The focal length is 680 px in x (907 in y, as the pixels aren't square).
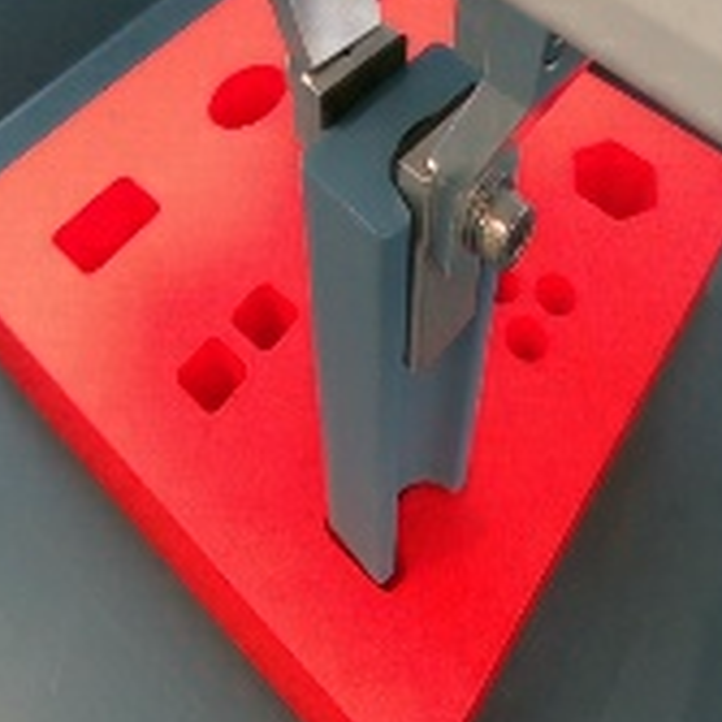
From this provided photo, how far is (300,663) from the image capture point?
0.176 meters

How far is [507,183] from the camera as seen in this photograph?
12.2 cm

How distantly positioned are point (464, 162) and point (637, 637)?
0.171m

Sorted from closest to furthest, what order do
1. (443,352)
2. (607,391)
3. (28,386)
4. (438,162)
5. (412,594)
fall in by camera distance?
(438,162) < (443,352) < (412,594) < (607,391) < (28,386)

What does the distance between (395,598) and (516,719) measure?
2.63 inches

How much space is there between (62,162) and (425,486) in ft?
0.568

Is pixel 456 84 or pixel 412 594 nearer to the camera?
pixel 456 84

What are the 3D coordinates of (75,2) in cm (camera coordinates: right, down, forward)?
(-15.5, -14.6, 37.4)

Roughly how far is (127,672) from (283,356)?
0.096 metres

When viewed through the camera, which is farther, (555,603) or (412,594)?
(555,603)

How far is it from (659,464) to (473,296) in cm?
15.7

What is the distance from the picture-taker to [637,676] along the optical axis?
0.226 m

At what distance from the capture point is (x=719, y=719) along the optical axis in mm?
219

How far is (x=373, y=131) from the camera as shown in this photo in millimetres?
130

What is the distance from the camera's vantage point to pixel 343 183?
12.3 cm

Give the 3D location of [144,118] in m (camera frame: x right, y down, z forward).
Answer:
(-0.088, -0.074, 0.279)

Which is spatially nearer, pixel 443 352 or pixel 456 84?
pixel 456 84

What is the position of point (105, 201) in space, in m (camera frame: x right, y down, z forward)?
(-0.098, -0.046, 0.261)

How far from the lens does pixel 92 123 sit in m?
0.277

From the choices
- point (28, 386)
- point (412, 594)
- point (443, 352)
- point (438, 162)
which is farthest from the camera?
point (28, 386)

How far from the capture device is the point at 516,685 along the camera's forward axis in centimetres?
22.4

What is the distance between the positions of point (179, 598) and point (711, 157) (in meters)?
0.244

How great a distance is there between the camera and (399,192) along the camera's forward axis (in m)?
0.123
